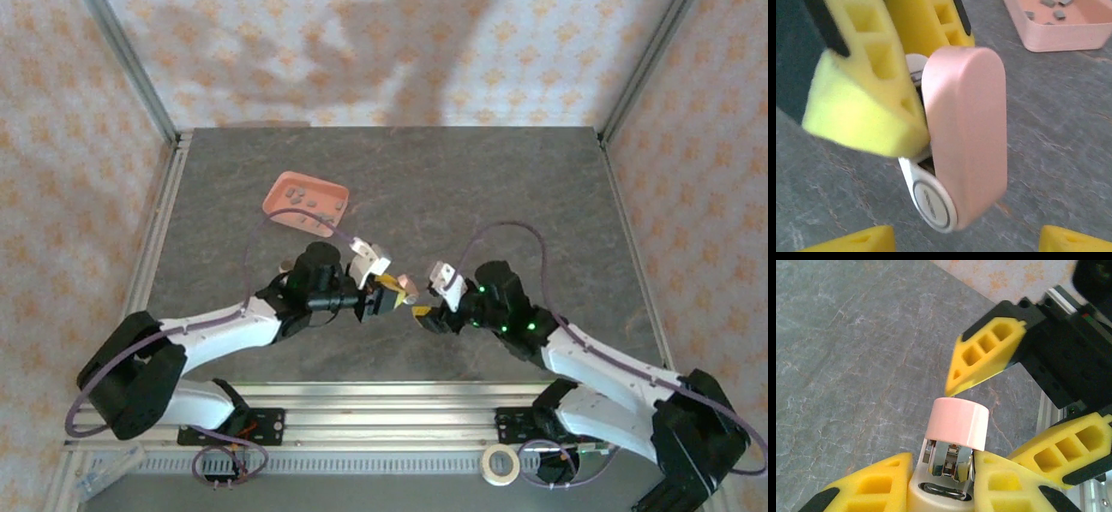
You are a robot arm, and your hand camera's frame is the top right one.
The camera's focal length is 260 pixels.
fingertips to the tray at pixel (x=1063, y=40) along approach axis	28.9cm
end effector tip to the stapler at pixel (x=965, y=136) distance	4.1cm
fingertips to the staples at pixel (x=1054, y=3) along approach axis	40.3cm
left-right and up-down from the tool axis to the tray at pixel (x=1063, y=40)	right 12.6cm, up 4.3cm
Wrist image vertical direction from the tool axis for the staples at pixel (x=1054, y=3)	up
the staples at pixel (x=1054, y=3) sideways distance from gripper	right 14.1cm
